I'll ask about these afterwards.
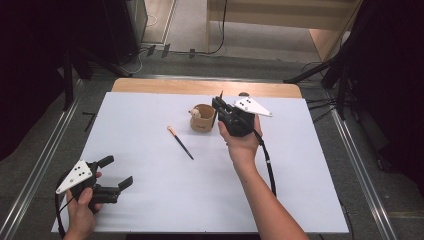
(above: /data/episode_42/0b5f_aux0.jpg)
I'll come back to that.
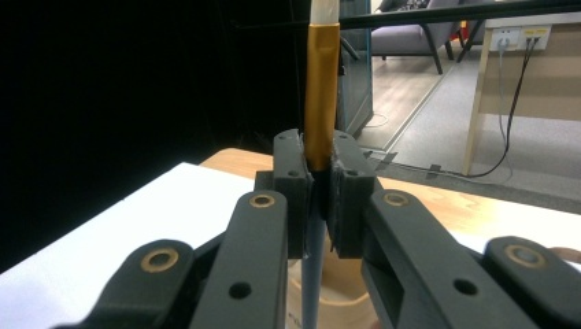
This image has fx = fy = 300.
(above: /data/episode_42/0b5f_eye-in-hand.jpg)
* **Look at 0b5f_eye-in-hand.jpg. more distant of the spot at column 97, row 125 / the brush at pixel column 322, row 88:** the spot at column 97, row 125
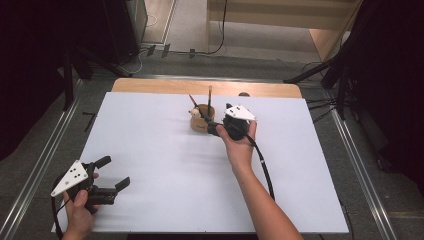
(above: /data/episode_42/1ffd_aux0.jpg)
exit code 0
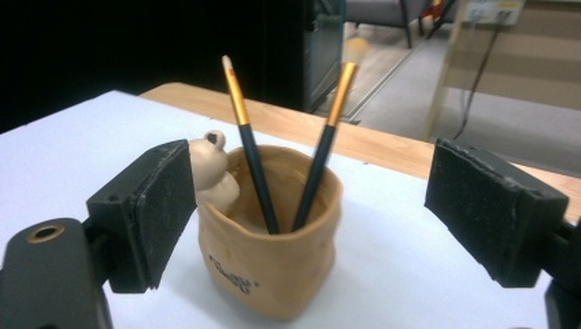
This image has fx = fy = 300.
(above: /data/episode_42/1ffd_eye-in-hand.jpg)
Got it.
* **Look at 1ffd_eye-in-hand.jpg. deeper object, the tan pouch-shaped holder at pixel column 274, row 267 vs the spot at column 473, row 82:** the spot at column 473, row 82
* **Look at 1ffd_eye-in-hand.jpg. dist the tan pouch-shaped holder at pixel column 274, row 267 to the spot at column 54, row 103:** 45.1 inches
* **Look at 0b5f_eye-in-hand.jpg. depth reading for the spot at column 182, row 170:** 20.5 inches
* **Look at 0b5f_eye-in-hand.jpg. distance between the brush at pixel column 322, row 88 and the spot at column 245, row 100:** 55.8 inches
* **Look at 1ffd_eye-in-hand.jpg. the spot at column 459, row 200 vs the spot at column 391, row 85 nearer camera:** the spot at column 459, row 200
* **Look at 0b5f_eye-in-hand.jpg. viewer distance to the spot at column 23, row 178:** 34.8 inches
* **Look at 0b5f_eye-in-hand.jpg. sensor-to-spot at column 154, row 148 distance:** 47.9 inches
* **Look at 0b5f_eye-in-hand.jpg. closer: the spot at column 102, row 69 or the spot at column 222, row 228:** the spot at column 222, row 228
